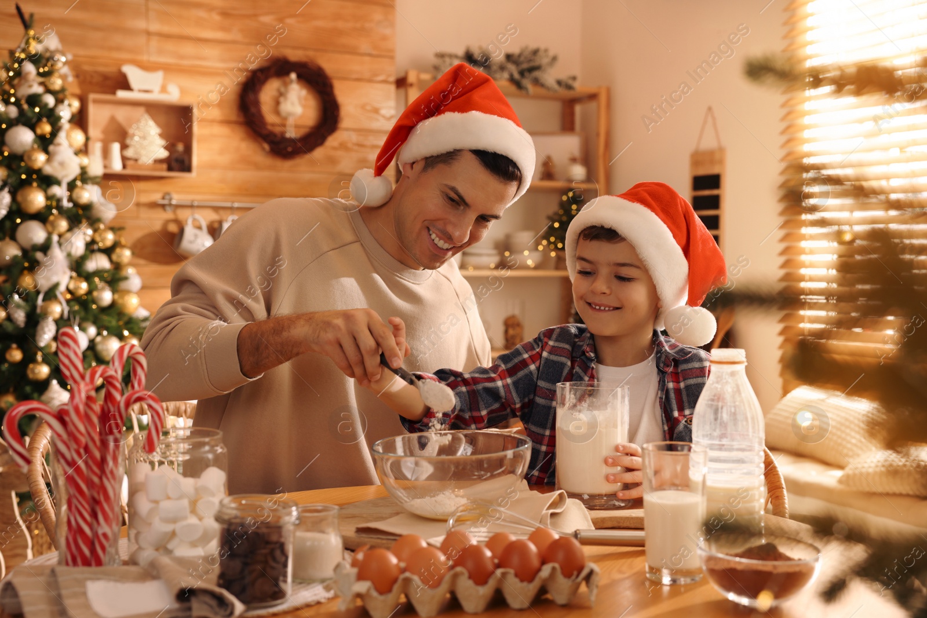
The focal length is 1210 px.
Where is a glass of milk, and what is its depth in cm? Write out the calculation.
Pixel: (673, 511)
Edges: (673, 442), (673, 583)
Size in pixels = 583 - 442 = 141 px
Physical size ~ 16.4 cm
Distance from the camera = focal length * physical size / size in pixels = 1210 * 16.4 / 141 = 140.7 cm
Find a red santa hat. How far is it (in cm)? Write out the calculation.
Pixel: (449, 131)
Edges: (350, 182), (510, 106)
Size in pixels = sqrt((510 - 350)**2 + (182 - 106)**2) = 177 px
Physical size ~ 32.6 cm
Distance from the camera = focal length * physical size / size in pixels = 1210 * 32.6 / 177 = 222.9 cm
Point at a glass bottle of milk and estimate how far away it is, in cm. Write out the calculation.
Pixel: (732, 444)
Edges: (724, 347), (739, 525)
Size in pixels = sqrt((739 - 724)**2 + (525 - 347)**2) = 179 px
Physical size ~ 24.2 cm
Distance from the camera = focal length * physical size / size in pixels = 1210 * 24.2 / 179 = 163.6 cm
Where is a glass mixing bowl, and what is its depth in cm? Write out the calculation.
Pixel: (449, 468)
Edges: (378, 474), (528, 460)
Size in pixels = sqrt((528 - 378)**2 + (474 - 460)**2) = 151 px
Physical size ~ 19.1 cm
Distance from the camera = focal length * physical size / size in pixels = 1210 * 19.1 / 151 = 153.1 cm
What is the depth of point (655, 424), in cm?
200.7
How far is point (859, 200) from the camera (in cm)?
93.1
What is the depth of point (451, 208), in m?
2.12
